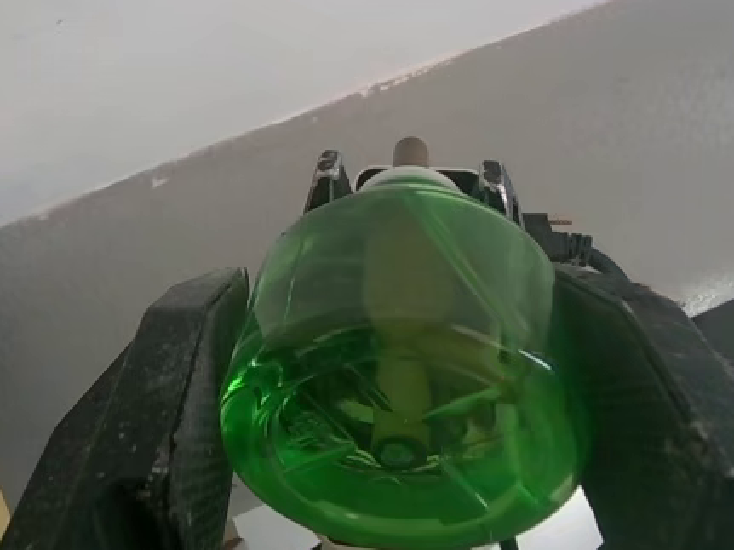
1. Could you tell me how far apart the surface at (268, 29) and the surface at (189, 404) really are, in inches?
18.6
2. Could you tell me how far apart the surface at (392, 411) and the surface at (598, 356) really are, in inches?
1.0
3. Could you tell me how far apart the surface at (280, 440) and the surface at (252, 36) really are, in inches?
18.1
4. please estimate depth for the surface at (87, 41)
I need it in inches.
15.8
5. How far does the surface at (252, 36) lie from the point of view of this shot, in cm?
49.2
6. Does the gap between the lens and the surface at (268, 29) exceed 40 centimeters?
Yes.
